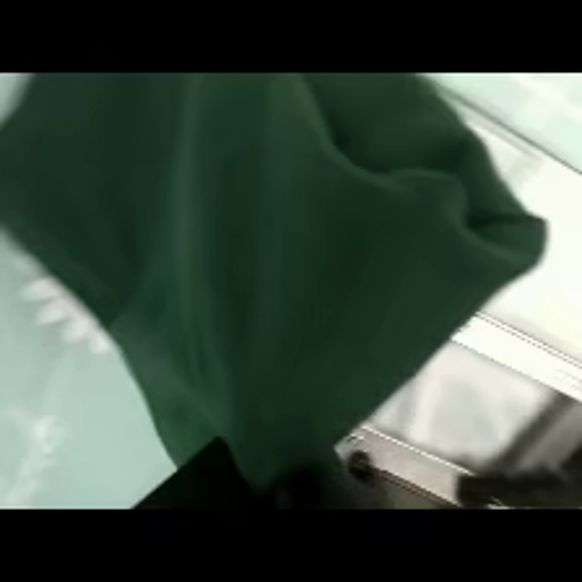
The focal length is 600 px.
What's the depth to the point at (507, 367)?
The camera is 425 mm from the point at (507, 367).

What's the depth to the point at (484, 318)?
The camera is 412 mm from the point at (484, 318).

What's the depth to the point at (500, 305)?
The camera is 408 mm from the point at (500, 305).

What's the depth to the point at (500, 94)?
The camera is 357 mm from the point at (500, 94).

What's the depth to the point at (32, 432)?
The camera is 471 mm from the point at (32, 432).

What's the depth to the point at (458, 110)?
The camera is 361 mm from the point at (458, 110).

